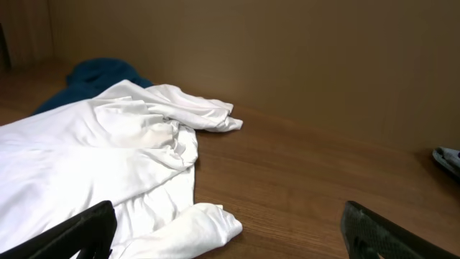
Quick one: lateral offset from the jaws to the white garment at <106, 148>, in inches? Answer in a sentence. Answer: The horizontal offset in the image from the tool tip to the white garment at <106, 148> is 6.8 in to the left.
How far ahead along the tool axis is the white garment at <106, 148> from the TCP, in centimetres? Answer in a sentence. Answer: Looking down the gripper's axis, the fingertips are behind the white garment at <106, 148> by 20.7 cm.
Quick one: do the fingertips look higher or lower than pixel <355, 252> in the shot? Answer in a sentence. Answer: The fingertips are higher in the shot.
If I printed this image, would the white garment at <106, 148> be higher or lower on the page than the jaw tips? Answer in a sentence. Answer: The white garment at <106, 148> is higher in the image.
